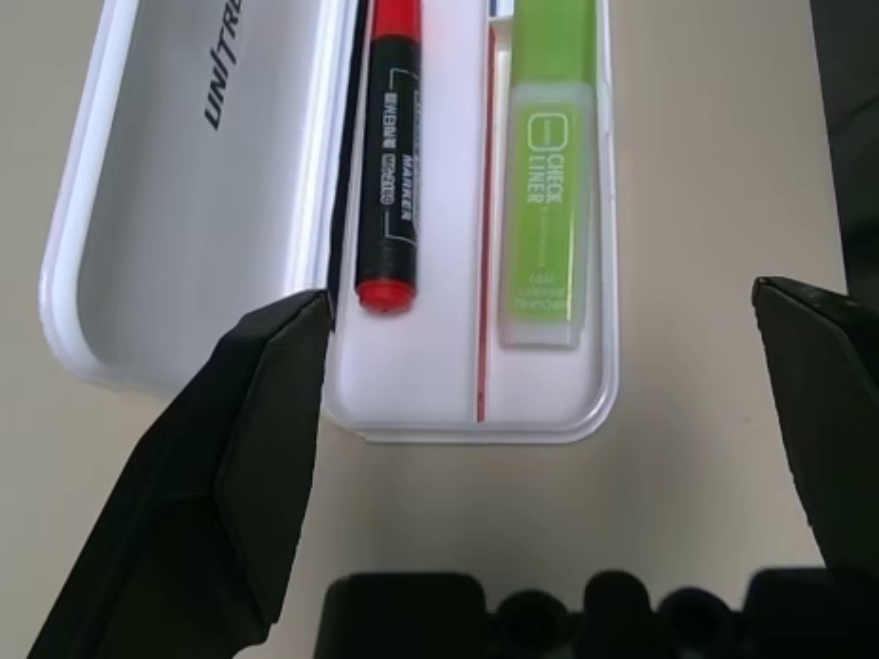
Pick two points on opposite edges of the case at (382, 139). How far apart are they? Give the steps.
Real size ≈ 14.2 cm
Opposite edges: (85, 83), (612, 183)
Apparent size = √((612 − 85)² + (183 − 83)²) = 536 px
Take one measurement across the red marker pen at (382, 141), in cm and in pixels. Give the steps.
Real size ≈ 1.7 cm
Opposite edges: (363, 141), (416, 142)
Apparent size = √((416 − 363)² + (142 − 141)²) = 53 px
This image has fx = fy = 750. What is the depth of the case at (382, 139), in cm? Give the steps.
Depth = focal length × real size / apparent size = 750 × 14.2 / 536 = 19.9 cm
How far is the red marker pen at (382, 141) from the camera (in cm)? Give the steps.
Depth = focal length × real size / apparent size = 750 × 1.7 / 53 = 24.1 cm
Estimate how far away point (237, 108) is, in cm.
20.7
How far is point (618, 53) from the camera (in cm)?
25.1
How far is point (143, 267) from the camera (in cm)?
16.4
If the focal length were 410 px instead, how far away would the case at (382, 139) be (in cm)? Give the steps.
Depth = focal length × real size / apparent size = 410 × 14.2 / 536 = 10.9 cm
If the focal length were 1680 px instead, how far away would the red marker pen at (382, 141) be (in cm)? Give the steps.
Depth = focal length × real size / apparent size = 1680 × 1.7 / 53 = 53.9 cm
